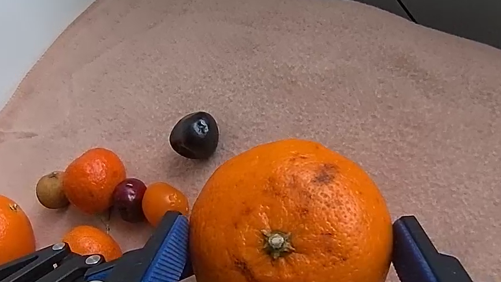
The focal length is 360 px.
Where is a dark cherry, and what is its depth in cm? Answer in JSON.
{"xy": [195, 136], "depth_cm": 18.4}
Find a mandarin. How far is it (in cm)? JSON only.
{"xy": [94, 180], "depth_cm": 18.0}
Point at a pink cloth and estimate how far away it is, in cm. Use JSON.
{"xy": [458, 121], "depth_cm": 16.6}
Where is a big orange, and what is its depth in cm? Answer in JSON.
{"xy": [290, 242], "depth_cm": 9.7}
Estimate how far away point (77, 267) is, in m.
0.116
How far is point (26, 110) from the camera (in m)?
0.285
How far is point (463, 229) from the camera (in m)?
0.139
